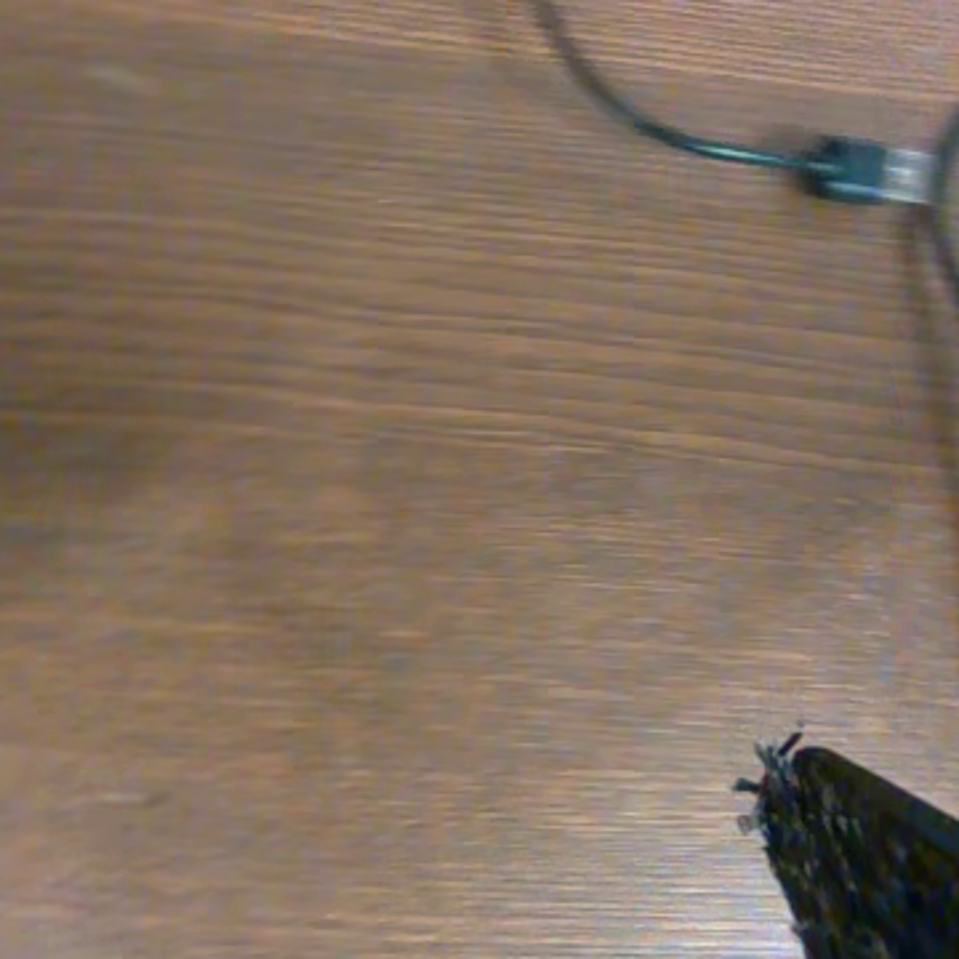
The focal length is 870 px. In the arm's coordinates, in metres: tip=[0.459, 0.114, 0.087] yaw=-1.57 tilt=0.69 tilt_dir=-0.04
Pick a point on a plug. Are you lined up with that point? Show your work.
Plug: pixel (861, 171)
Going straight down, the gripper lands at: (357, 737)
Offset right in the picture ~ 0.126 m
Offset up in the picture ~ 0.139 m
Picture right, in the arm's axes = (cos(yaw), sin(yaw)) = (cos(-1.57), sin(-1.57)) = (0.001, -1.000)
Picture up, in the arm's axes = (-sin(yaw), cos(yaw)) = (1.000, 0.001)
Move = offset right * picture right + offset up * picture up = 0.126 * (0.001, -1.000) + 0.139 * (1.000, 0.001) = (0.139, -0.126) m
New position = tip + move = (0.459, 0.114) + (0.139, -0.126) = (0.598, -0.012) m
Distance to move = sqrt(0.139**2 + (-0.126)**2) = 0.188 m
Lined up (within 0.02 m)? 0.188 >= 0.02, so no
